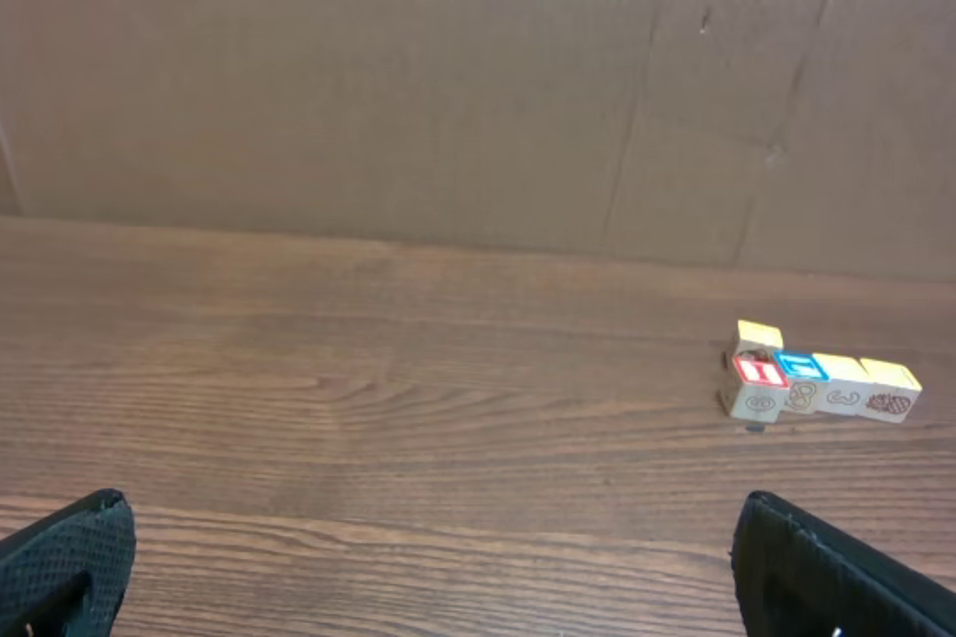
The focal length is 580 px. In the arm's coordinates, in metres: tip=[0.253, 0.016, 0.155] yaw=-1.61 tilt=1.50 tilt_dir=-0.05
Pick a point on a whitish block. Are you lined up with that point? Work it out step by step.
Whitish block: pixel (896, 390)
Where the gripper would land if it went straight down: below the picture
Gap right in the picture ≈ 0.331 m
Gap up in the picture ≈ 0.245 m
Picture right, in the arm's axes = (cos(yaw), sin(yaw)) = (cos(-1.61), sin(-1.61)) = (-0.039, -0.999)
Picture up, in the arm's axes = (-sin(yaw), cos(yaw)) = (0.999, -0.039)
Move = gap right × picture right + gap up × picture up = 0.331 × (-0.039, -0.999) + 0.245 × (0.999, -0.039) = (0.232, -0.340) m
Target = tip + move = (0.253, 0.016) + (0.232, -0.340) = (0.485, -0.324) m
Distance to move = √(0.232² + (-0.340)²) = 0.412 m
Lined up (within 0.02 m)? 0.412 ≥ 0.02, so no
